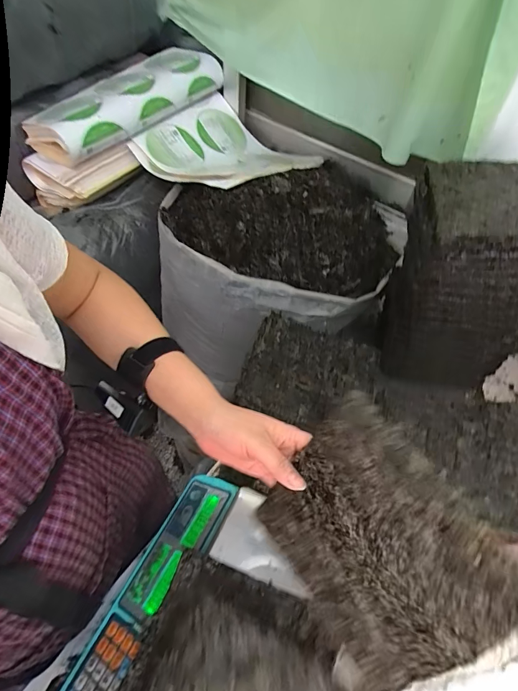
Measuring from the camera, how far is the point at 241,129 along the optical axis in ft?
3.462

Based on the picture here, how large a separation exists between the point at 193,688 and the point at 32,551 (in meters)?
0.187

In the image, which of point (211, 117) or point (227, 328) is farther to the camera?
point (211, 117)

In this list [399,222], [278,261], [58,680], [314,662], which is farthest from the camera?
[399,222]

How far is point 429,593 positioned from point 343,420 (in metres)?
0.134

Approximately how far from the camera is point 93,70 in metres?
0.978

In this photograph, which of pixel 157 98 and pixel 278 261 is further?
pixel 157 98

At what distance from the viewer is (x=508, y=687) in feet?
1.771

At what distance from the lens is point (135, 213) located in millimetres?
940

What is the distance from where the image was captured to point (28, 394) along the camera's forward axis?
28.3 cm

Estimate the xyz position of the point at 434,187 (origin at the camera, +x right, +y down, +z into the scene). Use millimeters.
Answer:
(263, -238, 578)

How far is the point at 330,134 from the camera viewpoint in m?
0.964

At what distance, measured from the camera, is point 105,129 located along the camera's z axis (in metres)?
0.801

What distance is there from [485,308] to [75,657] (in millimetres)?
788

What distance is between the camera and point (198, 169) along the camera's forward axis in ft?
3.081

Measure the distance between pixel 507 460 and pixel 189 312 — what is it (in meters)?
0.631

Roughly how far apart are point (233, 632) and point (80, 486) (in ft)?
0.690

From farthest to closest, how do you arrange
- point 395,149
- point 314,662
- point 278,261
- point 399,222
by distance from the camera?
point 399,222 → point 395,149 → point 278,261 → point 314,662

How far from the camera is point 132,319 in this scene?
16.38 inches

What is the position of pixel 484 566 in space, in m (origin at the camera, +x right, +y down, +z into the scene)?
(0.147, 0.144, 0.251)

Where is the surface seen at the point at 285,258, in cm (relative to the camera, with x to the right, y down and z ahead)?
(5.1, -16.9, 74.2)

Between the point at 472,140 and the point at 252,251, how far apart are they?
1.434 feet

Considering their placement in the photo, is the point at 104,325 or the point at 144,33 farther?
the point at 144,33
